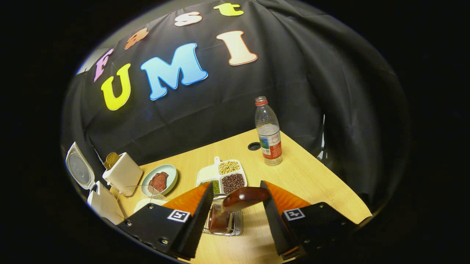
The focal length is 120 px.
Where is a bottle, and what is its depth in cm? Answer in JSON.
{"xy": [266, 123], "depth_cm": 26.9}
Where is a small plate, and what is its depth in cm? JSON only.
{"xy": [167, 168], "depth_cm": 45.8}
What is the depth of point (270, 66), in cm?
53.9
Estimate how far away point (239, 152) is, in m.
0.45
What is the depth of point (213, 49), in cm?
47.4
